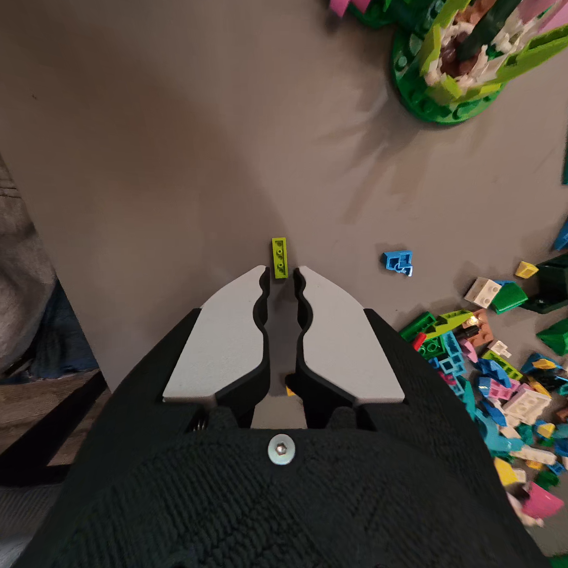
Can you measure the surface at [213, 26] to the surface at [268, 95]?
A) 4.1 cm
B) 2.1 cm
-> A) 4.1 cm
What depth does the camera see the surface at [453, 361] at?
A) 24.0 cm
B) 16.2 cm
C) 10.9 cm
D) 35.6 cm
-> B) 16.2 cm
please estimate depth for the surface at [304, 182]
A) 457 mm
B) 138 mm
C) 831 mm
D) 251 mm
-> B) 138 mm
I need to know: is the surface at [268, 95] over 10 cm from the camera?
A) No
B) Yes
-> B) Yes
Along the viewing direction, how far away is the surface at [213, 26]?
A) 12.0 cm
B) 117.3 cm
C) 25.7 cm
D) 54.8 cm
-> A) 12.0 cm
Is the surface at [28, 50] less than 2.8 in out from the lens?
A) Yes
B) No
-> B) No
